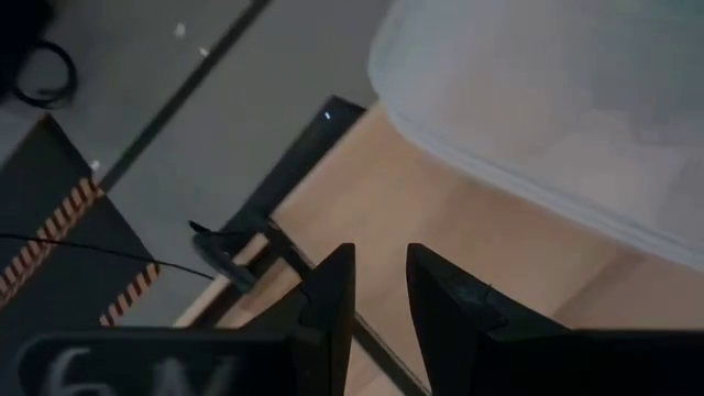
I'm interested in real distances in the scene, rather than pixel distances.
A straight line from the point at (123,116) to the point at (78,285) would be 0.8 m long.
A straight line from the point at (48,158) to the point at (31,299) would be 0.6 m long.
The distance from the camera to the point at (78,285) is 1.5 m.
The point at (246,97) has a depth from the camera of 1.4 m.
